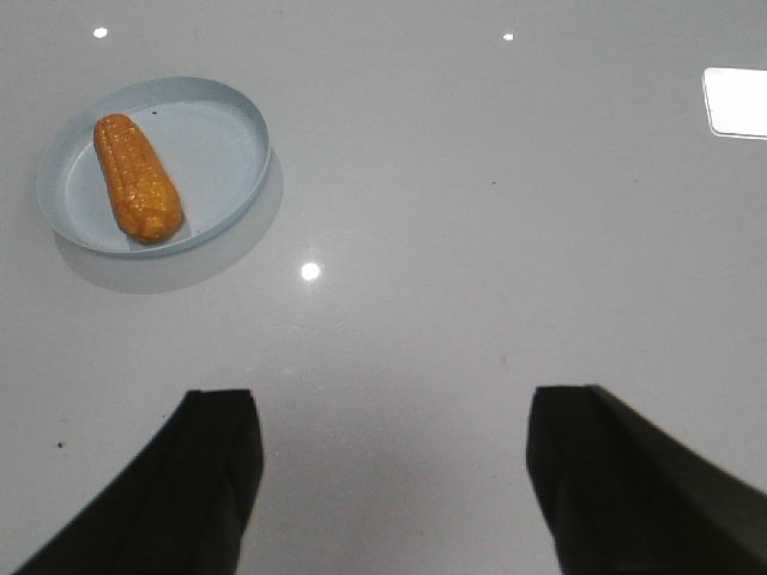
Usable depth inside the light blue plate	1.7 cm
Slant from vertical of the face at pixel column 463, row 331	90°
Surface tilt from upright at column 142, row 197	73°
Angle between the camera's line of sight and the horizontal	60°
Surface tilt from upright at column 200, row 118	88°
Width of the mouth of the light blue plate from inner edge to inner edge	17.9 cm
